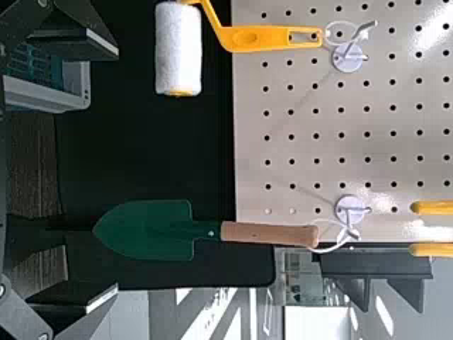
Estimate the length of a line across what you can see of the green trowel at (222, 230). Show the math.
Physical span ≈ 21.1 cm
Endpoints: (94, 230), (317, 230)
Apparent span = 317 - 94 = 223 px
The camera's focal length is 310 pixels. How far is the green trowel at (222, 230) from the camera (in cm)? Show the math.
Distance = focal length · physical span / apparent span = 310 · 21.1 / 223 = 29.3 cm
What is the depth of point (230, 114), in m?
0.391
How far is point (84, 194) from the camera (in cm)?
41.8
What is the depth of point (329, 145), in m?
0.354
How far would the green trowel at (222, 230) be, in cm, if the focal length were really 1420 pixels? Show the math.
Distance = focal length · physical span / apparent span = 1420 · 21.1 / 223 = 134.4 cm
